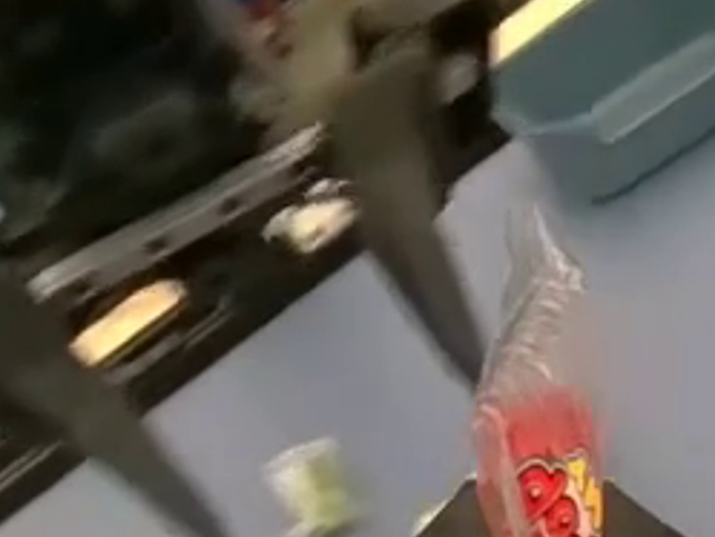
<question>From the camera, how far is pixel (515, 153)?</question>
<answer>About 58.3 centimeters</answer>
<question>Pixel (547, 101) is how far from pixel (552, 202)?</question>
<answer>About 6.7 centimeters</answer>
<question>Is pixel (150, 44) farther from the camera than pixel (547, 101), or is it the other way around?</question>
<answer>Pixel (547, 101)</answer>
